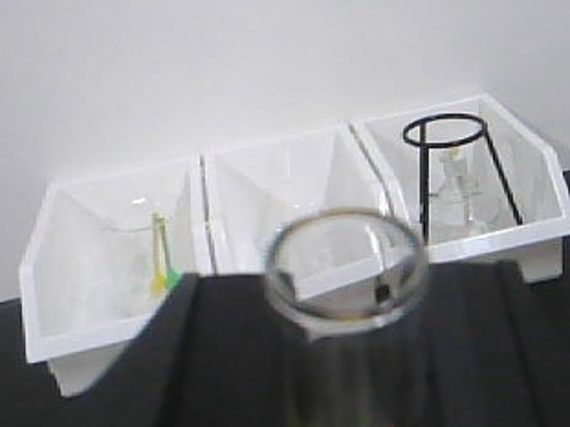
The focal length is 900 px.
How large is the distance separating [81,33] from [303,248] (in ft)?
2.674

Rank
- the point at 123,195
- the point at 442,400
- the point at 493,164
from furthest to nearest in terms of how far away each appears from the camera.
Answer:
the point at 123,195 → the point at 493,164 → the point at 442,400

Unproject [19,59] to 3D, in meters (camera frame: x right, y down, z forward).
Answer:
(-0.254, -0.148, 0.881)

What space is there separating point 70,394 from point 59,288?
3.66 inches

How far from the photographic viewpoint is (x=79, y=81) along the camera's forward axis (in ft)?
2.944

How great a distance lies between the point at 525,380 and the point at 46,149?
87.1cm

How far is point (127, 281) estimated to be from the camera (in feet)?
2.950

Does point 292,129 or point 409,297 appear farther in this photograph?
point 292,129

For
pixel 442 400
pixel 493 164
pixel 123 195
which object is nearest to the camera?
pixel 442 400

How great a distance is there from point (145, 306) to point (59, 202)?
0.446 feet

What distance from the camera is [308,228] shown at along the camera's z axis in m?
0.111

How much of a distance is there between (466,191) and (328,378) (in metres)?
0.792

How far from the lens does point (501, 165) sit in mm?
860

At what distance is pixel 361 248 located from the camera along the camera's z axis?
106mm

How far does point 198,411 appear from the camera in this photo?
0.304ft

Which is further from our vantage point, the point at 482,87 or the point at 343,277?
the point at 482,87

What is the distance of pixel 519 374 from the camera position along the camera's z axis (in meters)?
0.093

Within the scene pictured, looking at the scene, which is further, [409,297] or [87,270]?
[87,270]

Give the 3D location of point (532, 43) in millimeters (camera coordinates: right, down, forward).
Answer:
(266, -182, 947)

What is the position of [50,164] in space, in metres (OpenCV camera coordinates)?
(-0.233, -0.050, 0.925)

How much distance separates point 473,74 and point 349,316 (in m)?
0.892

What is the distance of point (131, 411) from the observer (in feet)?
0.292

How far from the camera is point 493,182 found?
869 millimetres
